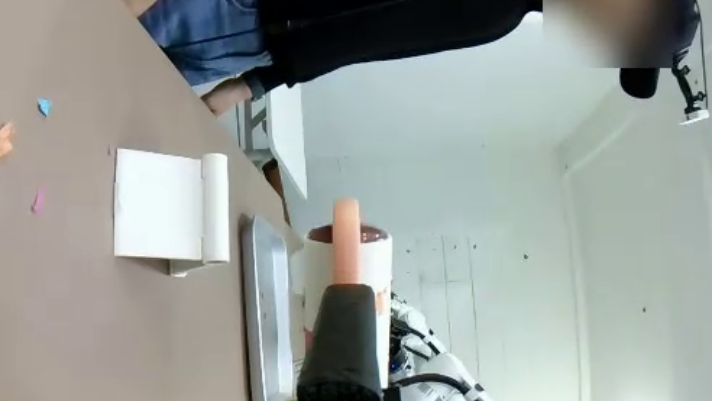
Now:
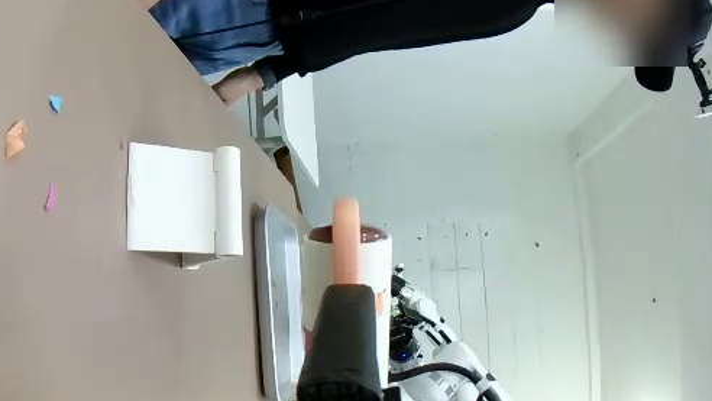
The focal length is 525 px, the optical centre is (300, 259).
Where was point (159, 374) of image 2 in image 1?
[147, 380]
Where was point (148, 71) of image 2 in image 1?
[137, 79]
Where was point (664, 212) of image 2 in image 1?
[653, 222]
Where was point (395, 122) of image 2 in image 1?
[384, 135]
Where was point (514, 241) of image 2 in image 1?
[503, 253]
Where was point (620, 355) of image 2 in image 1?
[609, 365]
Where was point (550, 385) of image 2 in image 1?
[540, 397]
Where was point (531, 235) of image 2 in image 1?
[520, 247]
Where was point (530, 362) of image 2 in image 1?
[520, 374]
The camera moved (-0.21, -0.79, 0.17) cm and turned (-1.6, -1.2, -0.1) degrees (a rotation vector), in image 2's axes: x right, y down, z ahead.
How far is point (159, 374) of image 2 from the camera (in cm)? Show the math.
Same point in image 1: (147, 380)
Lens distortion: too large to triangulate
Estimated depth ~ 49.6 cm
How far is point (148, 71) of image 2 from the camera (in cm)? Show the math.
Same point in image 1: (137, 79)
Lens distortion: too large to triangulate
Estimated depth ~ 50.8 cm
